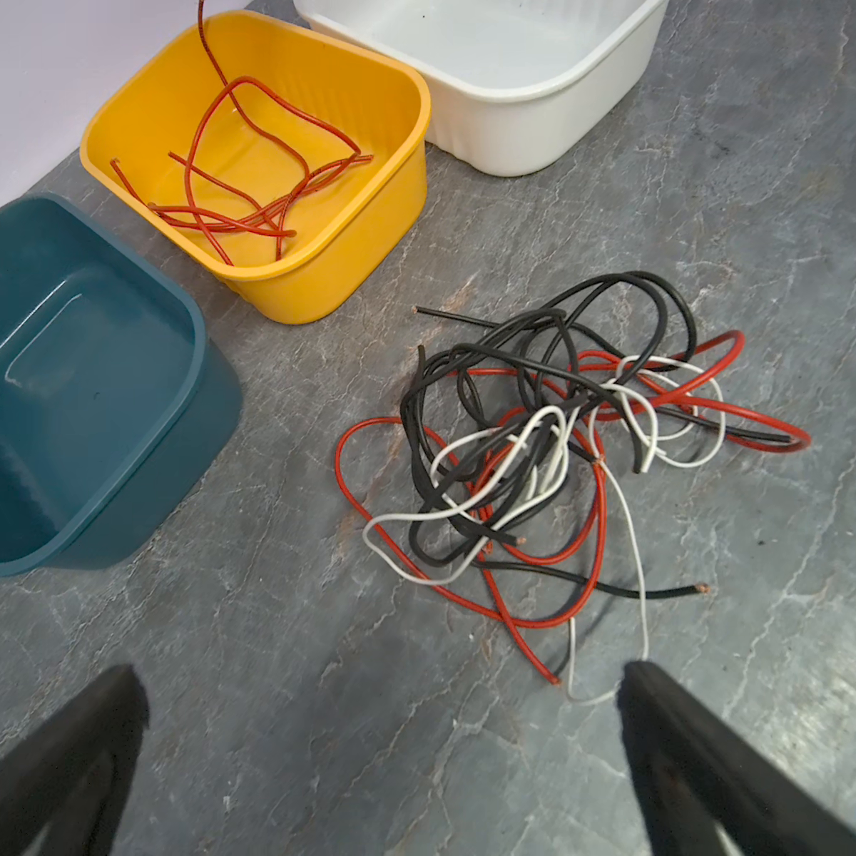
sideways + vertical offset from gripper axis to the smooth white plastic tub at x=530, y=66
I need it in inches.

The gripper should go 4.8 in right and 5.8 in up.

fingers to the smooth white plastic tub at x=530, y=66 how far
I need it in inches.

About 16.0 in.

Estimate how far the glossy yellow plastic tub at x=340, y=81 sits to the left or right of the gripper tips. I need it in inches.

Just about 0.6 in left.

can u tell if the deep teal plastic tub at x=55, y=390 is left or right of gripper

Left, I think.

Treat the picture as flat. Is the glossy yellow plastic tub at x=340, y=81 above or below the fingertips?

The glossy yellow plastic tub at x=340, y=81 appears above the fingertips in the picture.

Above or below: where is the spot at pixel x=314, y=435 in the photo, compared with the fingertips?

The spot at pixel x=314, y=435 appears above the fingertips in the photo.

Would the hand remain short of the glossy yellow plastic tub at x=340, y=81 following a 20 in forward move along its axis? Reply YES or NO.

NO

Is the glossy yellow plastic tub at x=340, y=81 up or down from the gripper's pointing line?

Move the gripper up.

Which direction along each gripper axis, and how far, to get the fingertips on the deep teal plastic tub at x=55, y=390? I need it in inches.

The fingertips will meet the deep teal plastic tub at x=55, y=390 after a gripper-frame move of 8.8 in left, 1.9 in down and 10.3 in forward.

